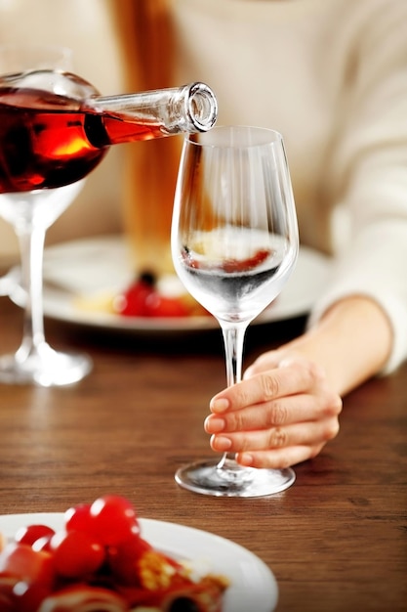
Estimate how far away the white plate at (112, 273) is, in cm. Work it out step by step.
Endpoints: (44, 279), (323, 292)
Actual size ≈ 23.6 cm
Size in the image = √((323 - 44)² + (292 - 279)²) = 279 px
Focal length ≈ 1600 px
Depth = focal length × actual size / size in the image = 1600 × 23.6 / 279 = 135.3 cm
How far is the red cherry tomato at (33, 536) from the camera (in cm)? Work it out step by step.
Endpoints: (16, 541), (50, 527)
Actual size ≈ 1.9 cm
Size in the image = √((50 - 16)² + (541 - 527)²) = 37 px
Depth = focal length × actual size / size in the image = 1600 × 1.9 / 37 = 82.2 cm
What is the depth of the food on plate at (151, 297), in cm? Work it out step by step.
Endpoints: (76, 305), (200, 306)
Actual size ≈ 10.0 cm
Size in the image = √((200 - 76)² + (306 - 305)²) = 124 px
Depth = focal length × actual size / size in the image = 1600 × 10.0 / 124 = 129.0 cm
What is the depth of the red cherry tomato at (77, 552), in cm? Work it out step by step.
Endpoints: (52, 554), (105, 554)
Actual size ≈ 2.7 cm
Size in the image = 105 - 52 = 53 px
Depth = focal length × actual size / size in the image = 1600 × 2.7 / 53 = 81.5 cm
